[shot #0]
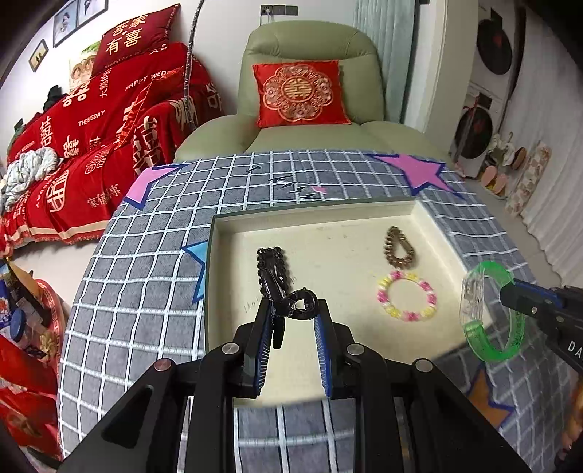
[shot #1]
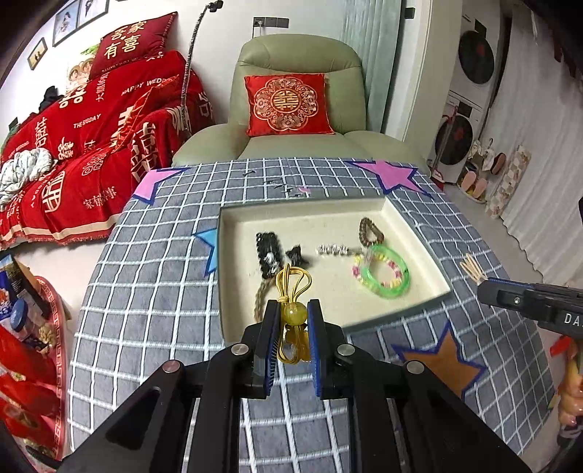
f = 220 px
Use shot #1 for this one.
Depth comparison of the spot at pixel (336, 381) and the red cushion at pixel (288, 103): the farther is the red cushion at pixel (288, 103).
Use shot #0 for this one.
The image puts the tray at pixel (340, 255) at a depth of 0.26m.
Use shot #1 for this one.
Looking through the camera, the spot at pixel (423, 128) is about 1.04m away.
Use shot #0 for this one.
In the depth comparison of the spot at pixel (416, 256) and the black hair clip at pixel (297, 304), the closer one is the black hair clip at pixel (297, 304).
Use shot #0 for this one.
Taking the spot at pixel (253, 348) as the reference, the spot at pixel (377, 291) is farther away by 0.15m.
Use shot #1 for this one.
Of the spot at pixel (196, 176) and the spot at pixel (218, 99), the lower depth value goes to the spot at pixel (196, 176).
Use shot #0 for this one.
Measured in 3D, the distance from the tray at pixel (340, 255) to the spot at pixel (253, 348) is 0.20m.
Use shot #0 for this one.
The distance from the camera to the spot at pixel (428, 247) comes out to 0.27m.
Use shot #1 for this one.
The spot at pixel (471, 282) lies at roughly 0.29m from the camera.
